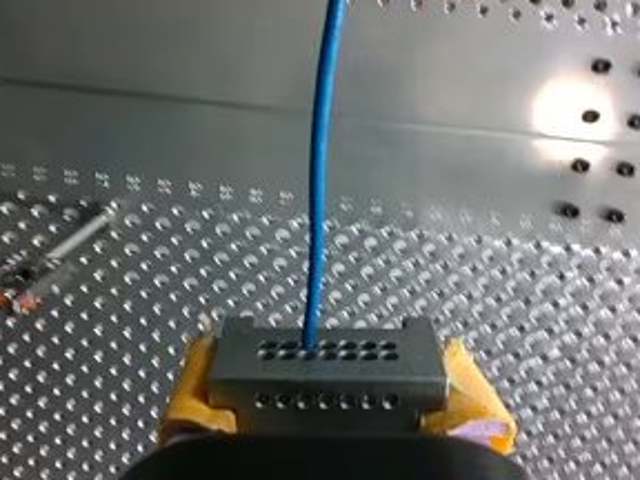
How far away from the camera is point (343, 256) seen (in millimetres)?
452

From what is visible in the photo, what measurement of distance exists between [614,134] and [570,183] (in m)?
0.040

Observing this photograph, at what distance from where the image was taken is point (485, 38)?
1.363 ft

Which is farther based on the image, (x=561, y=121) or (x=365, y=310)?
(x=365, y=310)

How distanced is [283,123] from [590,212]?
210 millimetres

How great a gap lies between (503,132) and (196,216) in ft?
0.676

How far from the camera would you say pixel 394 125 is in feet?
1.408

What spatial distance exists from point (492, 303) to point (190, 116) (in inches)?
9.38

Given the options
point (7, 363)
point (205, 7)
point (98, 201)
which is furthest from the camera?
point (7, 363)

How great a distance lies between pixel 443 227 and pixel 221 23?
191mm

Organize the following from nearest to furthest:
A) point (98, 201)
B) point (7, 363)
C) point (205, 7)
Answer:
point (205, 7)
point (98, 201)
point (7, 363)

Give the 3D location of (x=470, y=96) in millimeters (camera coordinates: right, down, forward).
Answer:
(94, -90, 424)

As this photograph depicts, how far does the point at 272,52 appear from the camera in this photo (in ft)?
1.368

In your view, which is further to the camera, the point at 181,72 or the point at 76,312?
the point at 76,312

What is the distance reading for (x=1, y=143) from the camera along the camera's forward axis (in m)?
0.431

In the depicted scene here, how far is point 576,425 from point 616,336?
0.241 feet

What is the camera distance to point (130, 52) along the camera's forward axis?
41.7 cm

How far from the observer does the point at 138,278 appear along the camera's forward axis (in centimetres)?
45.6

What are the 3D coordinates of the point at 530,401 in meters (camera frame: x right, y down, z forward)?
(0.152, 0.117, 0.481)

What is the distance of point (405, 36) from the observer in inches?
16.34

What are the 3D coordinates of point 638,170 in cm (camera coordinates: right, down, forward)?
(20.6, -4.5, 43.7)

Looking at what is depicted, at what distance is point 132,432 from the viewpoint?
1.601 ft
